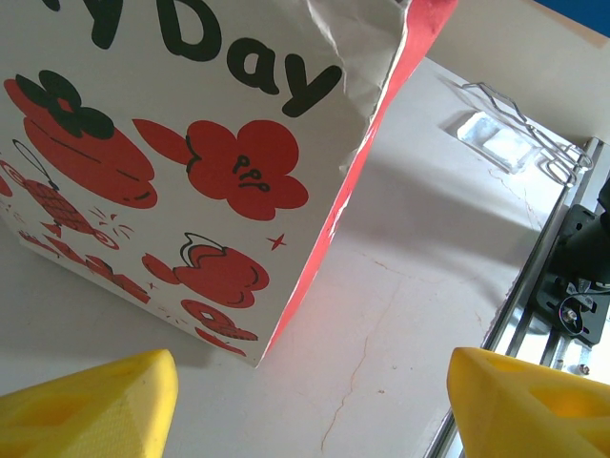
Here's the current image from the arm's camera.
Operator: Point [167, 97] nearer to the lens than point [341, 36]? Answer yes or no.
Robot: No.
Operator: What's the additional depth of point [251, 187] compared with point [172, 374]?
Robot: Approximately 3.4 centimetres.
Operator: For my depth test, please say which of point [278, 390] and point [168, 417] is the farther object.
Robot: Point [278, 390].
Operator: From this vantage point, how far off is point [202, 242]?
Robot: Approximately 16.8 centimetres.
